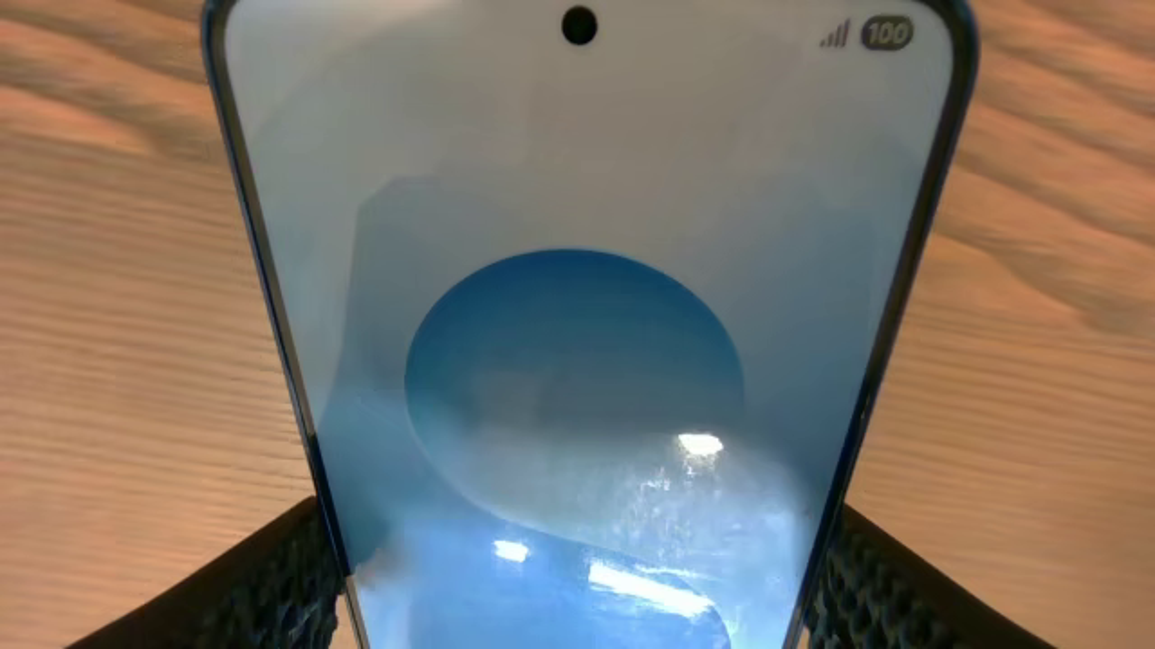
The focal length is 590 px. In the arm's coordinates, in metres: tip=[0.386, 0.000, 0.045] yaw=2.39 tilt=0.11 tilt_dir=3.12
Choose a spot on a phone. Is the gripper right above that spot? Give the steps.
Phone: pixel (587, 199)
Where the gripper would land: (576, 532)
Offset right in the picture: about 0.000 m
Offset up in the picture: about 0.055 m
Picture right, in the arm's axes = (cos(yaw), sin(yaw)) = (cos(2.39), sin(2.39)) = (-0.731, 0.683)
Picture up, in the arm's axes = (-sin(yaw), cos(yaw)) = (-0.683, -0.731)
Move = offset right * picture right + offset up * picture up = 0.000 * (-0.731, 0.683) + 0.055 * (-0.683, -0.731) = (-0.038, -0.040) m
Target = tip + move = (0.386, 0.000) + (-0.038, -0.040) = (0.348, -0.040) m
Distance to move = sqrt((-0.038)^2 + (-0.040)^2) = 0.055 m
Lined up (within 0.02 m)? 0.055 >= 0.02, so no
